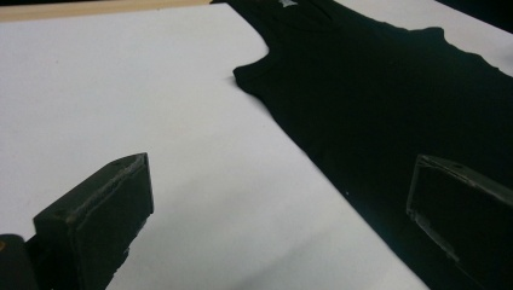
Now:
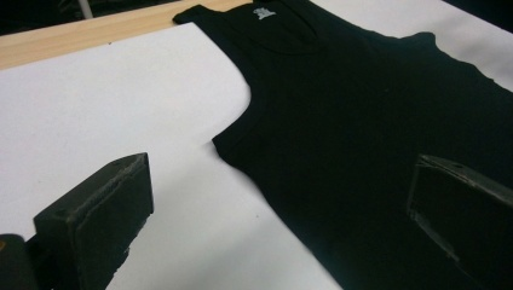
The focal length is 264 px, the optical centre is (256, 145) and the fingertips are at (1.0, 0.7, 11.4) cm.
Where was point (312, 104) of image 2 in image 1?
[322, 63]
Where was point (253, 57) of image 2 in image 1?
[274, 28]
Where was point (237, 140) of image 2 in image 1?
[254, 75]
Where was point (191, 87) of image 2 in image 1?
[221, 41]
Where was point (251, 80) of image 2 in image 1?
[270, 42]
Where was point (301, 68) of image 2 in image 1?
[315, 39]
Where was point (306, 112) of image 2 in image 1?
[316, 67]
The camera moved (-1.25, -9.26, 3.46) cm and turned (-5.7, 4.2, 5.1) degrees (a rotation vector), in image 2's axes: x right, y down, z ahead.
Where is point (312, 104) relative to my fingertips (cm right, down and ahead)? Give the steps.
Same point in image 1: (322, 63)
Lens distortion: small
Without the rotation = (322, 63) rotated by (5.7, -4.2, -5.1) degrees = (295, 30)
Parallax in y = 30 - 104 = -74 px
Pixels from centre = 30 - 145 = -115 px
Depth = (focal length · move down - pixels from centre · move ahead) / parallax = (264 · (-9.26) - (-115) · 3.46) / (-74) = (-2444.64 - (-397.9)) / (-74) = -2046.74 / (-74) = 27.7 cm
Right of the camera = (x - centre x) · depth / focal length = (312 - 256) · 27.7 / 264 = 5.9 cm
Down from the camera = (y - centre y) · depth / focal length = (104 - 145) · 27.7 / 264 = -4.3 cm
From the fingertips = (right, down, depth) - fingertips = (5.9, -4.3, 27.7) - (1.0, 0.7, 11.4) = (4.9, -5.0, 16.3) cm
Would closing now pinch that exact spot? no
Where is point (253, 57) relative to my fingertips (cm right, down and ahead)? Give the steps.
Same point in image 1: (274, 28)
Lens distortion: small
Without the rotation = (274, 28) rotated by (5.7, -4.2, -5.1) degrees = (243, -5)
Parallax in y = -5 - 57 = -62 px
Pixels from centre = -5 - 145 = -150 px
Depth = (focal length · move down - pixels from centre · move ahead) / parallax = (264 · (-9.26) - (-150) · 3.46) / (-62) = (-2444.64 - (-519)) / (-62) = -1925.64 / (-62) = 31.1 cm
Right of the camera = (x - centre x) · depth / focal length = (253 - 256) · 31.1 / 264 = -0.4 cm
Down from the camera = (y - centre y) · depth / focal length = (57 - 145) · 31.1 / 264 = -10.4 cm
From the fingertips = (right, down, depth) - fingertips = (-0.4, -10.4, 31.1) - (1.0, 0.7, 11.4) = (-1.4, -11.1, 19.7) cm
Would closing now pinch that exact spot? no
